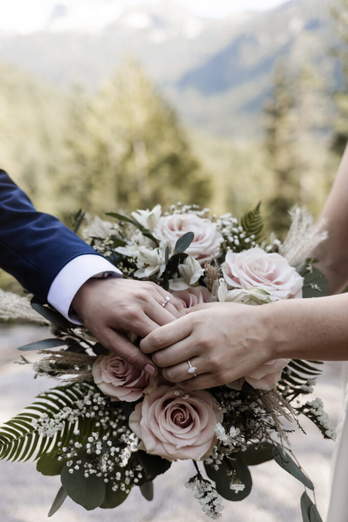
**How wide is the pink rose seen at (176, 423) from the gripper's point of view, in meters? A rough figure will do.**
Approximately 0.09 metres.

**What's the range from the camera to the pink rose seen at (176, 423), in meters? A rough figure will do.**
Approximately 0.50 metres.

